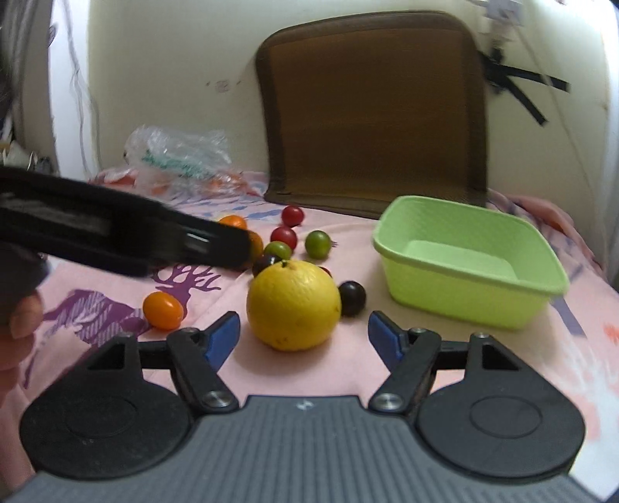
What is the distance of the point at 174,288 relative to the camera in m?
0.255

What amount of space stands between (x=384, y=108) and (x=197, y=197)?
366 mm

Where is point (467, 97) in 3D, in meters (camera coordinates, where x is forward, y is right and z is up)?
(0.345, 0.254, 0.231)

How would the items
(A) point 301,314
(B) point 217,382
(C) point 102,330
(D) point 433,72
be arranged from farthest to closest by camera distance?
(D) point 433,72 → (C) point 102,330 → (A) point 301,314 → (B) point 217,382

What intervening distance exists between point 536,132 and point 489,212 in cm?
22.6

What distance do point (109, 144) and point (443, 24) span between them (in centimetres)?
91.1

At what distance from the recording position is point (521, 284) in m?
0.153

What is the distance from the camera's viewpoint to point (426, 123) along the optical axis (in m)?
0.390

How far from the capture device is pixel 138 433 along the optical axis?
0.041 metres

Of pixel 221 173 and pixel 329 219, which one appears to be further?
pixel 221 173

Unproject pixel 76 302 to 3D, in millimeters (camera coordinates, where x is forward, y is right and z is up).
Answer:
(229, -235, -57)

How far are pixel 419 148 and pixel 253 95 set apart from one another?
32.1 centimetres

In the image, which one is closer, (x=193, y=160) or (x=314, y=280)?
(x=314, y=280)

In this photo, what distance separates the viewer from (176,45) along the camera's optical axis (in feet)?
1.619

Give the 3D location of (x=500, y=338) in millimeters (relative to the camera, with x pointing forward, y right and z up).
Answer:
(181, 158, -72)

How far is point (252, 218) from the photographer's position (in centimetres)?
41.3

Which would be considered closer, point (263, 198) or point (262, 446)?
point (262, 446)

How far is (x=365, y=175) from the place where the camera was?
1.530ft

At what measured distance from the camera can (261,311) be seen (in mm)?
176

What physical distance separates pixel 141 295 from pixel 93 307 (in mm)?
56

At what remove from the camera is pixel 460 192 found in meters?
0.412

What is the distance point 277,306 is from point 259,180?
1.420ft

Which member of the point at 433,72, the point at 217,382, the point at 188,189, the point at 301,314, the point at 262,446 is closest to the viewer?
the point at 262,446
